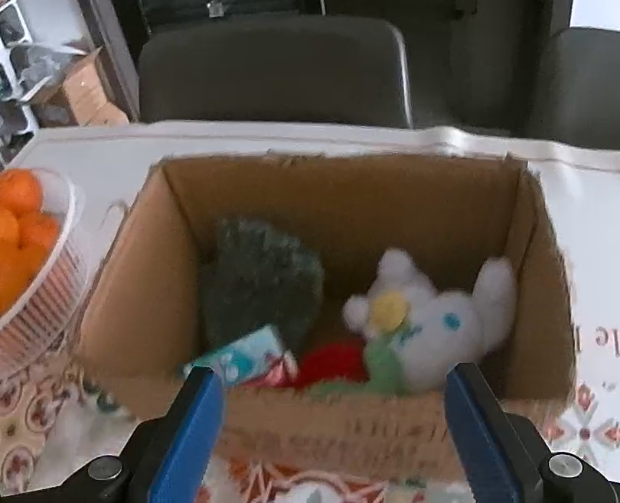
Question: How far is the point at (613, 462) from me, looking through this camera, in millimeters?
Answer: ~258mm

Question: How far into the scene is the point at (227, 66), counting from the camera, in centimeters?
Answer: ~56.1cm

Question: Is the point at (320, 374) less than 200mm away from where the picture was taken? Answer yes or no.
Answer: No

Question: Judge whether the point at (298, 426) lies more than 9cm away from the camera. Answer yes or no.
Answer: Yes

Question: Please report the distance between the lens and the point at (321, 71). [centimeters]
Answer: ~53.2cm

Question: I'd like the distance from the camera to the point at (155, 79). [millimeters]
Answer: ~596mm

